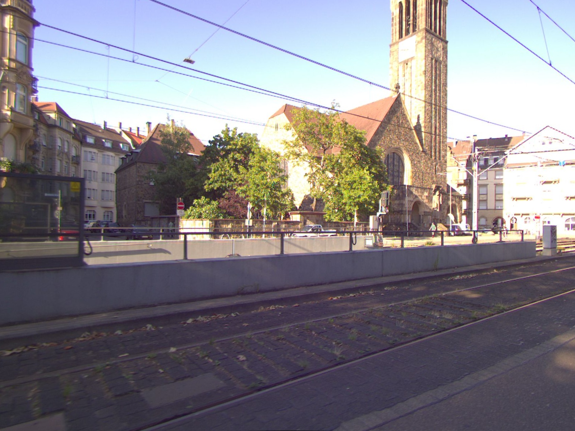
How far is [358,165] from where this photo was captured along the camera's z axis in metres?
37.7

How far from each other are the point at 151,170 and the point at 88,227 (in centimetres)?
4225

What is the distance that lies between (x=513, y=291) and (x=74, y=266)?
7.83 m

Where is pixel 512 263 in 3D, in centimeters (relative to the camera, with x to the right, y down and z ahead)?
(749, 153, 1166)

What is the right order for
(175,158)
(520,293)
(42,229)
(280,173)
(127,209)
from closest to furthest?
(42,229) < (520,293) < (280,173) < (175,158) < (127,209)

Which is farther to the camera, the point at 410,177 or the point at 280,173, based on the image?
the point at 410,177

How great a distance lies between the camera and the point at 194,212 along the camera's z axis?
107ft

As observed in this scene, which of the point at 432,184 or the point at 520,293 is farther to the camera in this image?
the point at 432,184

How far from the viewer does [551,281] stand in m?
8.27

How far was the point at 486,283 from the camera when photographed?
8.05 meters

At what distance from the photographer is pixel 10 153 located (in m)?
26.8

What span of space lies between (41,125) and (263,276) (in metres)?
65.9

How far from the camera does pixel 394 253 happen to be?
9.15 m

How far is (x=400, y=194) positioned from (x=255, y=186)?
27766 mm

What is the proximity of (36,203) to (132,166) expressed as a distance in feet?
156

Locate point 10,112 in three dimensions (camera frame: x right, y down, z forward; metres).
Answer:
(-19.75, -7.03, 25.57)

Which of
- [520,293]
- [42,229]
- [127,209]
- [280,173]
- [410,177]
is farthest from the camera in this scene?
[410,177]

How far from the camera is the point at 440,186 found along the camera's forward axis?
61249mm

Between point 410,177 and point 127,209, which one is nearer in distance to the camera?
point 127,209

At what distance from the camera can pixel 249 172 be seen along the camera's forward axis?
2783 cm

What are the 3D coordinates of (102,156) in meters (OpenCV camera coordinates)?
(-37.77, -11.54, 72.97)

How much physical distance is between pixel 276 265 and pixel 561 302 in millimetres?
5134

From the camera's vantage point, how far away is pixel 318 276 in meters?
7.57
